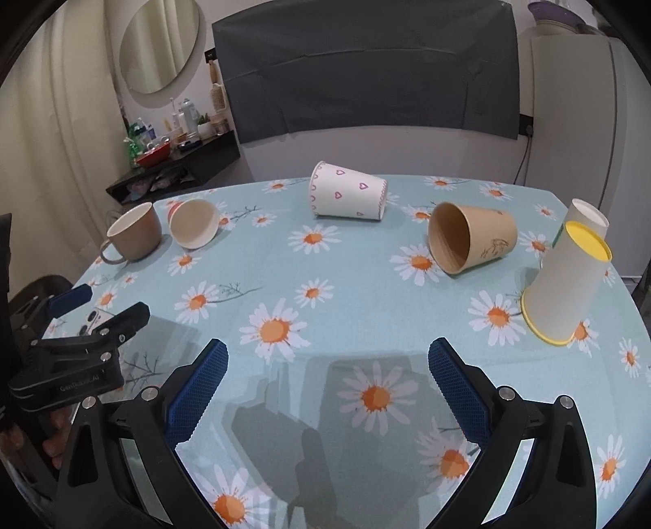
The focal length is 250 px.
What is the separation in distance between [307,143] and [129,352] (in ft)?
3.049

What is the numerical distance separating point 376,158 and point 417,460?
96.1 centimetres

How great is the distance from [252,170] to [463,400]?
115.0 centimetres

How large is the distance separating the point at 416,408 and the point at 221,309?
201 millimetres

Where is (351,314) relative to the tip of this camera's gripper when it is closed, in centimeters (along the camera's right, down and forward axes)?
(2.2, 0.1, 8.6)

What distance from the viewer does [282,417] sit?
6.04 inches

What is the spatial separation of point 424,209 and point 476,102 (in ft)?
2.385

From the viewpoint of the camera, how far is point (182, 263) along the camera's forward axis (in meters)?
0.313

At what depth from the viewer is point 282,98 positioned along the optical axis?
2.572 ft

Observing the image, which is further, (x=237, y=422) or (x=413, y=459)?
(x=237, y=422)

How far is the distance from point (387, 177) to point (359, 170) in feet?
1.844

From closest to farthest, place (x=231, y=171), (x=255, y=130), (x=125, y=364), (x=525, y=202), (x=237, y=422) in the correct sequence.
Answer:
1. (x=237, y=422)
2. (x=125, y=364)
3. (x=525, y=202)
4. (x=255, y=130)
5. (x=231, y=171)

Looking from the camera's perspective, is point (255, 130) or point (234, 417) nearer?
point (234, 417)

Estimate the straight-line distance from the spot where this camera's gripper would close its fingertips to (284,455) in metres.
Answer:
0.090

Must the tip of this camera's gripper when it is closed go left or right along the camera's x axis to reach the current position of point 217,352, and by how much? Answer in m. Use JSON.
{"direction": "left", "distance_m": 0.049}

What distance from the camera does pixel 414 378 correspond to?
0.161m

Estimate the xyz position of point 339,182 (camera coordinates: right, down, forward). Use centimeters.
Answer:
(1.8, -10.8, 29.1)

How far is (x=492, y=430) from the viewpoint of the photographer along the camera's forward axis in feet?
0.172

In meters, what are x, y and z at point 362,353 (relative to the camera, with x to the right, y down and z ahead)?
(0.030, 0.063, 0.185)

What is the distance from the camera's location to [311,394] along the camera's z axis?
0.540 ft

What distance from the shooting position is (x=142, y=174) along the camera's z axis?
30.63 inches

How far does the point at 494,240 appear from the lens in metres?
0.197

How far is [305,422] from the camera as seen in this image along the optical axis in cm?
14.9

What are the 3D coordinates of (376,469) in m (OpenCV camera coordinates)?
(0.033, 0.124, 0.118)

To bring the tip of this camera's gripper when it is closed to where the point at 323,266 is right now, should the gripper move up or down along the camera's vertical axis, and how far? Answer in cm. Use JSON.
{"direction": "up", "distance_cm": 4.2}

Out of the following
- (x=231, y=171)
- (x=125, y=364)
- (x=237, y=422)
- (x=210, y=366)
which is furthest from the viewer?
(x=231, y=171)
